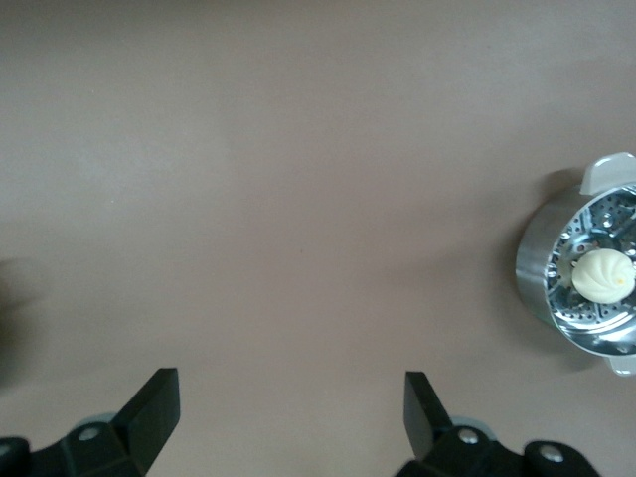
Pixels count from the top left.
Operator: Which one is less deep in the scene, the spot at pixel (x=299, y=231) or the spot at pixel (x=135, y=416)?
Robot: The spot at pixel (x=135, y=416)
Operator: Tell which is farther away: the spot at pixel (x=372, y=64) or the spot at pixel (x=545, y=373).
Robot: The spot at pixel (x=545, y=373)
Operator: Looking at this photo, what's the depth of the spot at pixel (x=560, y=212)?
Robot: ~50.8 cm
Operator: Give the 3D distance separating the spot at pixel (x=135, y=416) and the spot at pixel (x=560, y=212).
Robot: ~55.1 cm
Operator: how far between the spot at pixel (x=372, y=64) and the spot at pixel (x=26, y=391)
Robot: ~71.5 cm
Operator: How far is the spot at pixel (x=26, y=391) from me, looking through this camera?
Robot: ~59.6 cm
